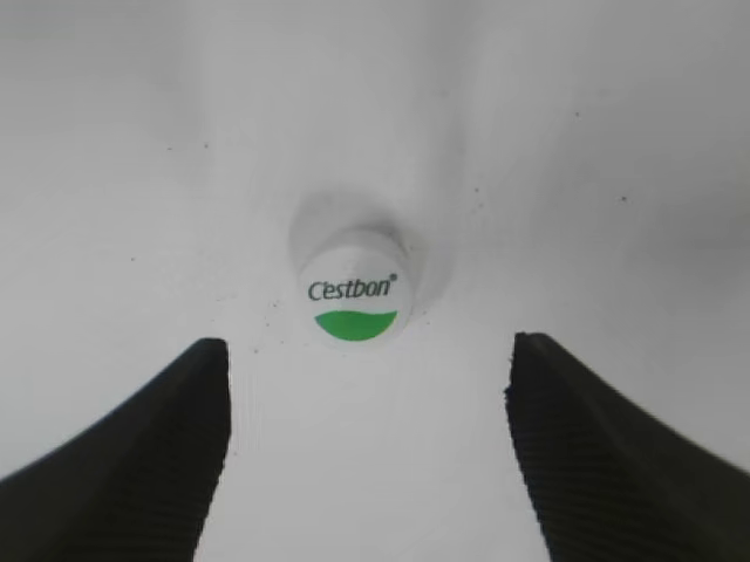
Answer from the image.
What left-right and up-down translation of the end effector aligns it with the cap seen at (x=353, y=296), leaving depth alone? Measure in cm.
0.4 cm to the left and 1.1 cm up
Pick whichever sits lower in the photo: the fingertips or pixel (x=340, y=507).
pixel (x=340, y=507)
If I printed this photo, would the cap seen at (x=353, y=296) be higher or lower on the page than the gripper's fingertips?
higher
